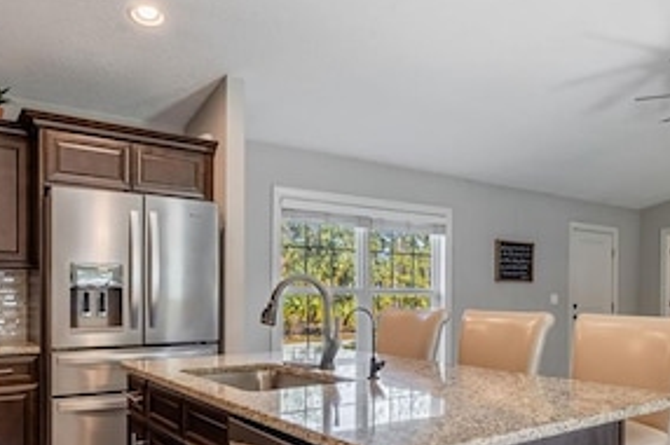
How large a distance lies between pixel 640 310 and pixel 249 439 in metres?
7.14

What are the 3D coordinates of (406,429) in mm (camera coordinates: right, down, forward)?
(149, 424, 1177)

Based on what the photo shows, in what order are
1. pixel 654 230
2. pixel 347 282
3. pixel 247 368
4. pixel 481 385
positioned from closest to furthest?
1. pixel 481 385
2. pixel 247 368
3. pixel 347 282
4. pixel 654 230

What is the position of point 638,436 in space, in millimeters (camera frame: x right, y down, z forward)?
(1022, 722, 1846)

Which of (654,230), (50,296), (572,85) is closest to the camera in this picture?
(50,296)

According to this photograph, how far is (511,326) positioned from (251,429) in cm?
138

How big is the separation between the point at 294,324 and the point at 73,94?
2.16m

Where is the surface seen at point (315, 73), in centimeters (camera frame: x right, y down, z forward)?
(-9, -88, 391)

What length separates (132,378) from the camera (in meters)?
2.41

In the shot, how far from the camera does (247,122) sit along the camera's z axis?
14.9 ft

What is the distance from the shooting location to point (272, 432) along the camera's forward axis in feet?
4.59

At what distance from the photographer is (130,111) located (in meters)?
4.36

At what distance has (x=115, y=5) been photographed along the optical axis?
127 inches

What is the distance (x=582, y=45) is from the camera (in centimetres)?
374

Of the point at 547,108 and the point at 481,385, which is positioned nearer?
the point at 481,385

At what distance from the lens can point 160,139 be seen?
3834 mm

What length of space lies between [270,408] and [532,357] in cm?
130

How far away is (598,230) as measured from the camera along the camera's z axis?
22.7ft

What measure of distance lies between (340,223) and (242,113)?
4.87ft

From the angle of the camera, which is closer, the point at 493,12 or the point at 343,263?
the point at 493,12

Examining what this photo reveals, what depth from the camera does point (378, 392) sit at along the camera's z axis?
5.59 ft

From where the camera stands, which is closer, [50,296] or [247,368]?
[247,368]

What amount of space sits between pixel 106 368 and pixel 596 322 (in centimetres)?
258
